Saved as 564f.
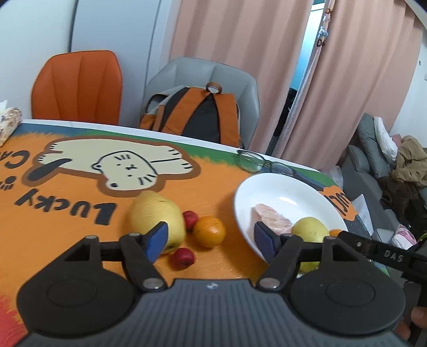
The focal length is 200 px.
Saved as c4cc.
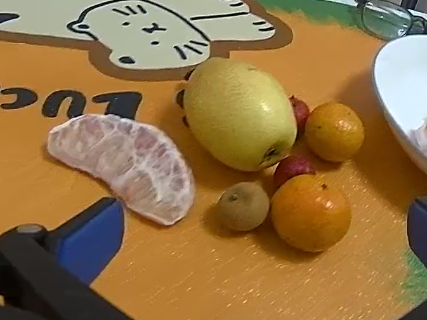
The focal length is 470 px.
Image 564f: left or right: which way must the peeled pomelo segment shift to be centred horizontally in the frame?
left
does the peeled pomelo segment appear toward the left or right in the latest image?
left
